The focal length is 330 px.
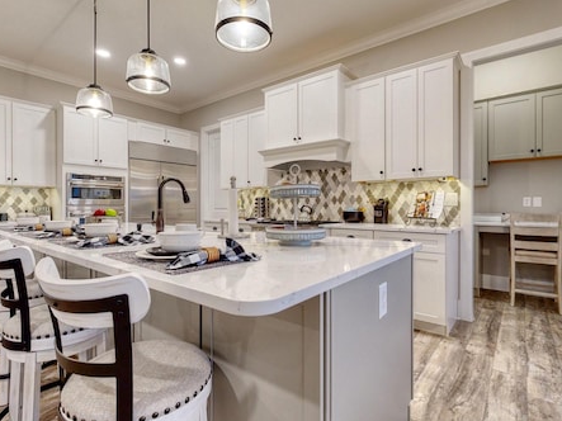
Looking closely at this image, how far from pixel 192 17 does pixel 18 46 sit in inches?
88.7

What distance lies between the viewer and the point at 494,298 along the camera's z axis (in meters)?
3.85

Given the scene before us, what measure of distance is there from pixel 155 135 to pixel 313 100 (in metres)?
2.88

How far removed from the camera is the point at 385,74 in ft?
10.8

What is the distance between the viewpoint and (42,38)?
3.58 metres

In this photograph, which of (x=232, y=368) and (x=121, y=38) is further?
(x=121, y=38)

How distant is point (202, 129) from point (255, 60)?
196cm

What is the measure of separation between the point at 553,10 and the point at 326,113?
2019 millimetres

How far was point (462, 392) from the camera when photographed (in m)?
1.92

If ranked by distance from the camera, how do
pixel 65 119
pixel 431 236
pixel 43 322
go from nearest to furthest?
1. pixel 43 322
2. pixel 431 236
3. pixel 65 119

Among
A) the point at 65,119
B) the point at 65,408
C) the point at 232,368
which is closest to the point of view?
the point at 65,408

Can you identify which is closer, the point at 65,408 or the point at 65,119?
the point at 65,408

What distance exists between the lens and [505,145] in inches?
159

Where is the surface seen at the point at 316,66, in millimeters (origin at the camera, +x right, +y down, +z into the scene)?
(454, -1855, 4158)

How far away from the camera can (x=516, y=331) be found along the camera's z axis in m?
2.81

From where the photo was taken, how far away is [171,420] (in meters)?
0.83

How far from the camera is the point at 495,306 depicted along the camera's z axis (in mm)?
3540

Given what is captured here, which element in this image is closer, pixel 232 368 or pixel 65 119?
pixel 232 368

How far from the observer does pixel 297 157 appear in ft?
12.5

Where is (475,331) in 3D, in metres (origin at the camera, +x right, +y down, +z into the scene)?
(1.65, 1.03, 2.81)

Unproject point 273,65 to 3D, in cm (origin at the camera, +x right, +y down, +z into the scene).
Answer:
(-10, -194, 430)

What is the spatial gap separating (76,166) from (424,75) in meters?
4.32

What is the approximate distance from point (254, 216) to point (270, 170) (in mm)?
780
